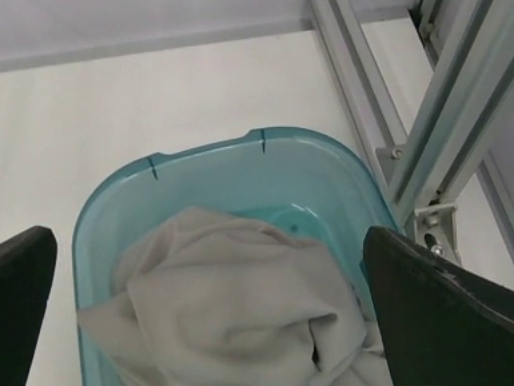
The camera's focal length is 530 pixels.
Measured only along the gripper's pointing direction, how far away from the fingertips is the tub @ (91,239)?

Still 14.6 centimetres.

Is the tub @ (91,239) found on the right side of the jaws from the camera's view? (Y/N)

N

